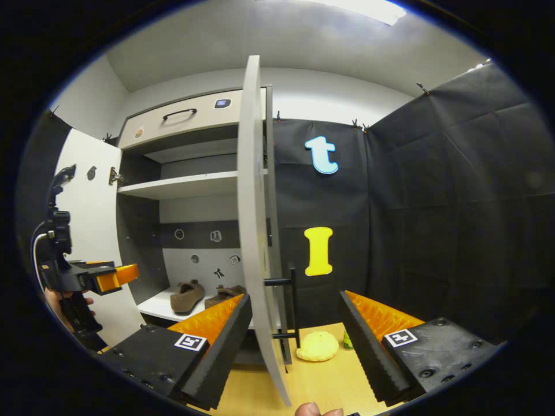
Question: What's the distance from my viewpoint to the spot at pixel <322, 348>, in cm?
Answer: 50.0cm

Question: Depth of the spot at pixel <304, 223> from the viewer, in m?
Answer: 1.058m

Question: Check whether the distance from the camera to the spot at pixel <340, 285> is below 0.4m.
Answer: no

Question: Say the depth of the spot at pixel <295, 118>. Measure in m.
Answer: 1.184m

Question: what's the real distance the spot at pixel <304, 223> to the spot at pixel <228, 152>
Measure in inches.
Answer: 24.6in

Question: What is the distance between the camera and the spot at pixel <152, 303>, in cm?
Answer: 46.6cm

